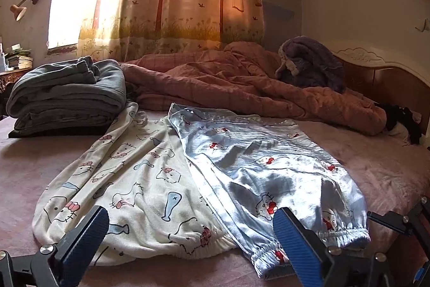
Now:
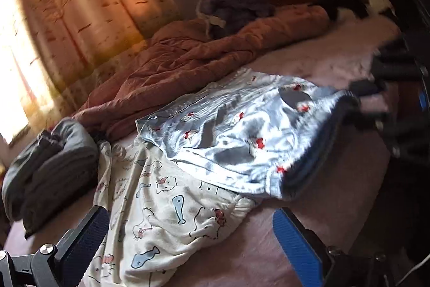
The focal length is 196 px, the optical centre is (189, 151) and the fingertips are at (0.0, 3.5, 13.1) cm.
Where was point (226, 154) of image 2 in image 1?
[240, 188]
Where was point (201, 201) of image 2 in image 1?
[196, 212]
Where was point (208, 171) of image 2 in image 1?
[212, 193]
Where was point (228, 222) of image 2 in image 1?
[210, 246]
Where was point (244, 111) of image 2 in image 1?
[275, 158]
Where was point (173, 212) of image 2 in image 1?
[162, 204]
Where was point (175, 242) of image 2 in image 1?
[149, 234]
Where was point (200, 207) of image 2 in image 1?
[192, 216]
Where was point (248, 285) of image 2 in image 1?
out of view
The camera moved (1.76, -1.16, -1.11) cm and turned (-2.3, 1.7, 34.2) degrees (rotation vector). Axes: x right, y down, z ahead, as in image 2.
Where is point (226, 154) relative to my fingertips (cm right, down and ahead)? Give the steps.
Match in image 1: (240, 188)
Lens distortion: too large to triangulate
Depth ~ 22.1 cm
Right of the camera = (x - centre x) * depth / focal length = (226 - 189) * 22.1 / 196 = 4.2 cm
Down from the camera = (y - centre y) * depth / focal length = (154 - 151) * 22.1 / 196 = 0.3 cm
From the fingertips = (right, down, depth) - fingertips = (4.2, 0.3, 22.1) - (0.0, 3.5, 13.1) = (4.2, -3.2, 9.0) cm
Would the fingertips close on that exact spot? no
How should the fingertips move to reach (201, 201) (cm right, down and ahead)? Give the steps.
Match in image 1: (196, 212)
Lens distortion: too large to triangulate
Depth ~ 19.1 cm
Right of the camera ~ 1.3 cm
Down from the camera ~ 5.0 cm
From the fingertips = (right, down, depth) - fingertips = (1.3, 5.0, 19.1) - (0.0, 3.5, 13.1) = (1.3, 1.5, 6.0) cm
Would the fingertips close on that exact spot? no
